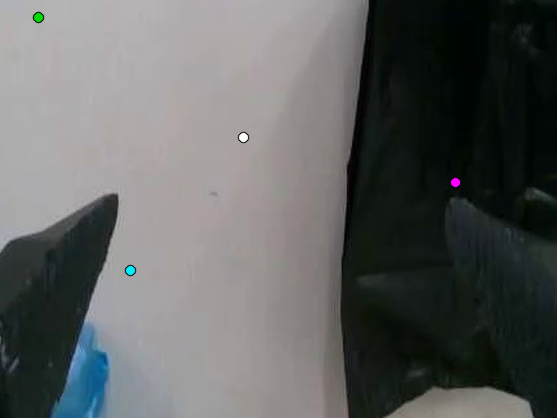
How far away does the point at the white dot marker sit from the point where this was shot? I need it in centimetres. 46.4 cm
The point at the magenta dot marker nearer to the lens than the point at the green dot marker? No
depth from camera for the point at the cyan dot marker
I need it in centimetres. 46.4 cm
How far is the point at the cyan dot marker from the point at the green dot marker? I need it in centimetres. 22.1 cm
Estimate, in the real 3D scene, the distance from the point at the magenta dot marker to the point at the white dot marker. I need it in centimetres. 23.8 cm
